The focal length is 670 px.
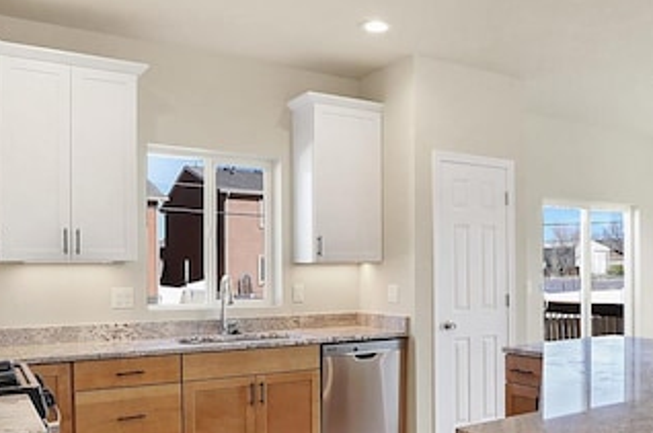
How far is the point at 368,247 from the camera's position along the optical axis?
449 cm

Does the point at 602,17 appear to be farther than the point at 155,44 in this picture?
No

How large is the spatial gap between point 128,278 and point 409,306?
1704mm

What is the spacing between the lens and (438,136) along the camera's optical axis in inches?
174

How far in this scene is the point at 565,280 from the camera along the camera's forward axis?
20.3 feet

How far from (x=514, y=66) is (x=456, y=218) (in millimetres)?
1108

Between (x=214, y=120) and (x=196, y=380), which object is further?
(x=214, y=120)

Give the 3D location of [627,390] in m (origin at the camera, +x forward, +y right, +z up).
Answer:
(1.95, 0.94, -0.54)

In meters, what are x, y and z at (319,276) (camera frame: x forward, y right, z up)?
(4.68, -0.03, -0.42)

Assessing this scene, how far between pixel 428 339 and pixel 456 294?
1.23 feet

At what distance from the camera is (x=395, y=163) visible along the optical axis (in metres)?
4.50

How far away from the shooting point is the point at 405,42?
414 cm

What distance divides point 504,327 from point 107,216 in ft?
8.68

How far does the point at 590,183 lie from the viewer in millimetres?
6225

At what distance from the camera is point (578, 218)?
6.31 m

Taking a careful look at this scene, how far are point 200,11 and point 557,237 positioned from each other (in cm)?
392

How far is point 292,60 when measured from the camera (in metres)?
4.56

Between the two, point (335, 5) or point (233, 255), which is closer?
point (335, 5)

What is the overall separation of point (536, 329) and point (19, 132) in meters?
4.30

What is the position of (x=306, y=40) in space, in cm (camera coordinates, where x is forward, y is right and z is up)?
(416, -9, 103)

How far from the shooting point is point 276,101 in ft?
15.3
